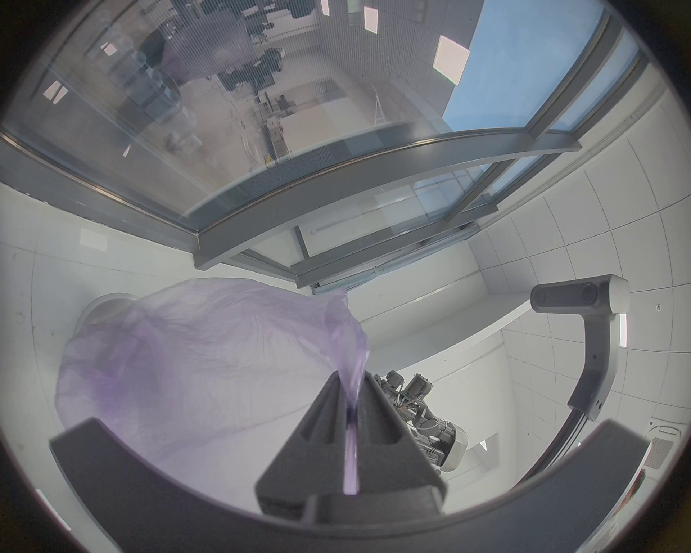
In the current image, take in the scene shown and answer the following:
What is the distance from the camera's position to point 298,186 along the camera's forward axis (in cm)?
67.9

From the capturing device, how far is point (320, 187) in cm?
67.2

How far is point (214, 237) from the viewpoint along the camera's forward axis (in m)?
0.674

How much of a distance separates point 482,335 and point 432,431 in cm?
206.8

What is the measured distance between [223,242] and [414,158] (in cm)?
83.8

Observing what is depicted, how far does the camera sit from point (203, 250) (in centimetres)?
67.2

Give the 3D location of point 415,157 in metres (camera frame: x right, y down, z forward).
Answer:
(0.289, -0.486, 0.652)

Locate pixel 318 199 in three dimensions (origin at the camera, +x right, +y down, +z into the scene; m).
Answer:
(-0.097, -0.291, 0.667)

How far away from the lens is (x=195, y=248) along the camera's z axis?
67.2 cm

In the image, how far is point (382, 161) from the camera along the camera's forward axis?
25.99 inches

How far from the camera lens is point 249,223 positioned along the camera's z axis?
672 millimetres

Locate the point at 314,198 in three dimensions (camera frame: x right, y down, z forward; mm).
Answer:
(-111, -297, 668)

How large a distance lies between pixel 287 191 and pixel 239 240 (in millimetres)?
267

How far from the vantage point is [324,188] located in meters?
0.671

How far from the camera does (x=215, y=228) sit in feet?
2.214
